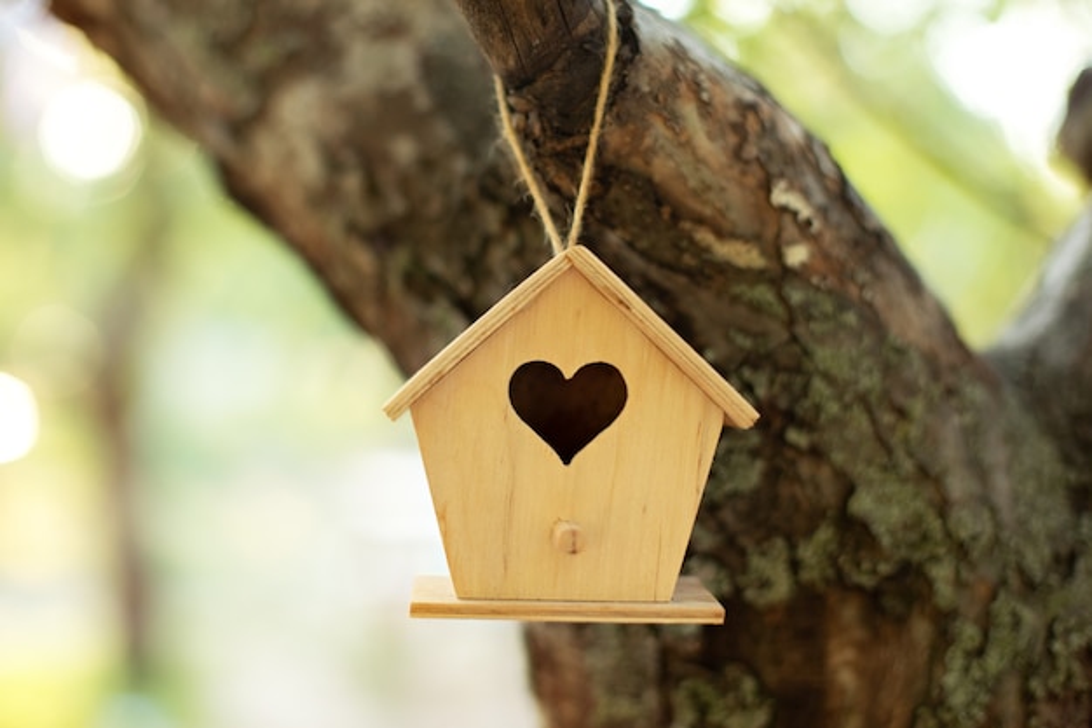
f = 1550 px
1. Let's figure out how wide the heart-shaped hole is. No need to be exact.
4 cm
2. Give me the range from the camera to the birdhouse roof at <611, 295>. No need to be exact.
47 cm
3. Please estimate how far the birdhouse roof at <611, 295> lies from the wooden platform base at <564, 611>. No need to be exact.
10 cm
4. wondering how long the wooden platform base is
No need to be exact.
10 cm
